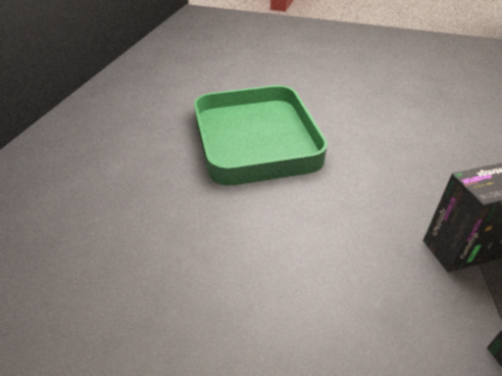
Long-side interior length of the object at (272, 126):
17 centimeters
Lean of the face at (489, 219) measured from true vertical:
0 degrees
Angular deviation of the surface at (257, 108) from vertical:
89 degrees
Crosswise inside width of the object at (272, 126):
15 centimeters
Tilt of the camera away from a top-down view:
47 degrees
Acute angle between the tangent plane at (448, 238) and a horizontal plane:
90 degrees
